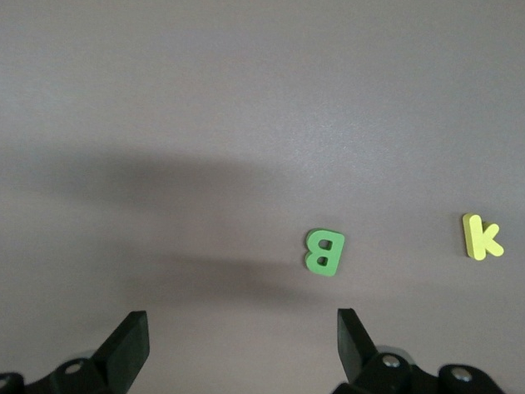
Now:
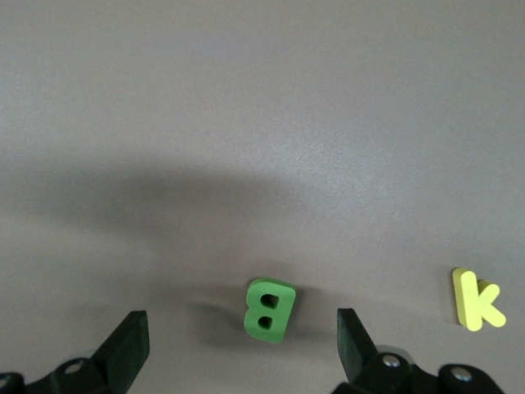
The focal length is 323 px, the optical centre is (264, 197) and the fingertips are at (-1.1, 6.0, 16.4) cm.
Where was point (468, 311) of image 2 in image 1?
[475, 245]
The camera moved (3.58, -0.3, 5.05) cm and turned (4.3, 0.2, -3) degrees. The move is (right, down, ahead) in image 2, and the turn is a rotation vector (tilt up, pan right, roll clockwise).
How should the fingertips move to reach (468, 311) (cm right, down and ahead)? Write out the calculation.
Match in image 1: (475, 245)
Lens distortion: small
Corrected for the turn = (475, 245) rotated by (-4.3, -0.2, 3) degrees = (473, 281)
Disparity in y = 281 - 311 = -30 px
Pixels from centre = 281 - 197 = 84 px
Depth = (focal length × move down - pixels from centre × move ahead) / disparity = (323 × (-0.3) - 84 × 5.05) / (-30) = (-96.9 - 424.2) / (-30) = -521.1 / (-30) = 17.4 cm
Right of the camera = (x - centre x) × depth / focal length = (468 - 264) × 17.4 / 323 = 11.0 cm
Down from the camera = (y - centre y) × depth / focal length = (311 - 197) × 17.4 / 323 = 6.1 cm
From the fingertips = (right, down, depth) - fingertips = (11.0, 6.1, 17.4) - (-1.1, 6.0, 16.4) = (12.1, 0.1, 1.0) cm
Would closing now pinch that exact spot? no
